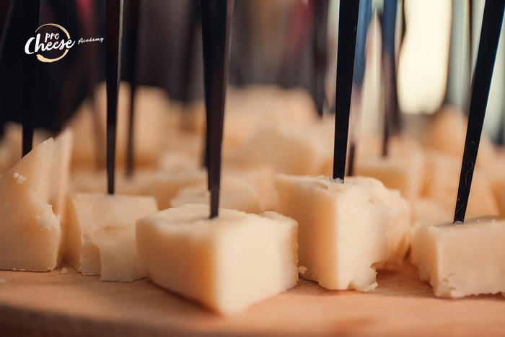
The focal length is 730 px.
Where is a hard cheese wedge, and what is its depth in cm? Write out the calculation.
Position in the image: (218, 255)
Edges: (138, 245), (296, 263)
Apparent span = √((296 − 138)² + (263 − 245)²) = 159 px
Physical span ≈ 2.8 cm
Depth = focal length × physical span / apparent span = 730 × 2.8 / 159 = 12.9 cm
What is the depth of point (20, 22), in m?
0.146
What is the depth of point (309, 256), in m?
0.140
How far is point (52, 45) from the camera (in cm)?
14.6
